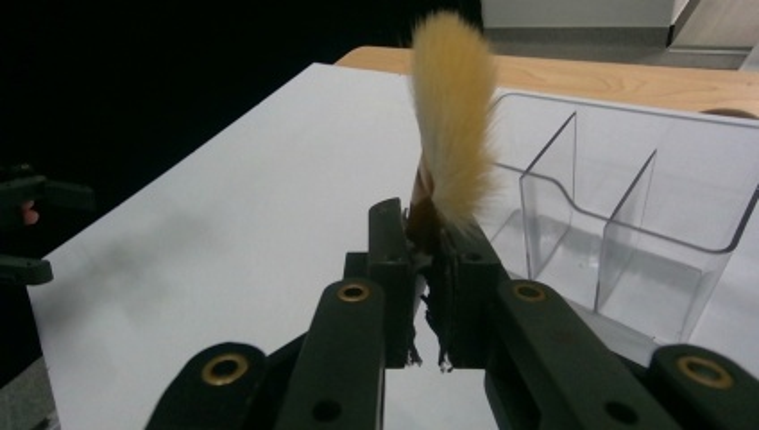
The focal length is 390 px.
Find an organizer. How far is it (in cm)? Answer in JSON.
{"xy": [614, 221], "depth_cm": 17.0}
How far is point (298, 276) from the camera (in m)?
0.33
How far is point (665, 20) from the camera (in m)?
1.48
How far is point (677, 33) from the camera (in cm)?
153.4
